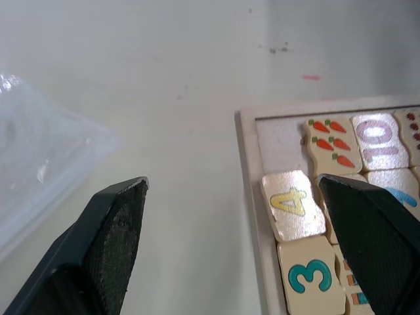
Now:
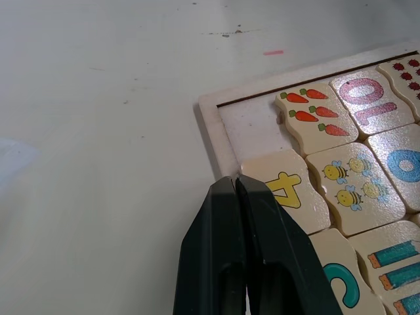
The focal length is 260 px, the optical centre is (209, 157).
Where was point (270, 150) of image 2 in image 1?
[290, 166]
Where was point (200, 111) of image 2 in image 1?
[240, 121]
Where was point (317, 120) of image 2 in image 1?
[332, 149]
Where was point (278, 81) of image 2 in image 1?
[309, 107]
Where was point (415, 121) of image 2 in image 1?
[408, 166]
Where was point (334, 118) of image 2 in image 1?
[346, 151]
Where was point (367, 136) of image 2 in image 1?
[368, 171]
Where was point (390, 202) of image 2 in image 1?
hidden
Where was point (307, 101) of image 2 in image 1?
[329, 131]
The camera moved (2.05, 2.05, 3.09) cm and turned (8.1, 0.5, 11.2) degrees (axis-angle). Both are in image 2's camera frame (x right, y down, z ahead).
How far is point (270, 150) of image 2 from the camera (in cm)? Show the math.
Same point in image 1: (290, 166)
Lens distortion: small
Corrected for the turn = (290, 166) rotated by (-8.1, -0.5, -11.2) degrees = (292, 187)
Disparity in y = 187 - 150 = 37 px
Pixels from centre = 187 - 157 = 30 px
Depth = (focal length * move down - pixels from centre * move ahead) / disparity = (260 * 2.05 - 30 * 3.09) / 37 = (533 - 92.7) / 37 = 440.3 / 37 = 11.9 cm
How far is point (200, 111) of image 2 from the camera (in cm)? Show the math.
Same point in image 1: (240, 121)
Lens distortion: small
Corrected for the turn = (240, 121) rotated by (-8.1, -0.5, -11.2) degrees = (233, 153)
Disparity in y = 153 - 111 = 42 px
Pixels from centre = 153 - 157 = -4 px
Depth = (focal length * move down - pixels from centre * move ahead) / disparity = (260 * 2.05 - (-4) * 3.09) / 42 = (533 - (-12.36)) / 42 = 545.36 / 42 = 13.0 cm
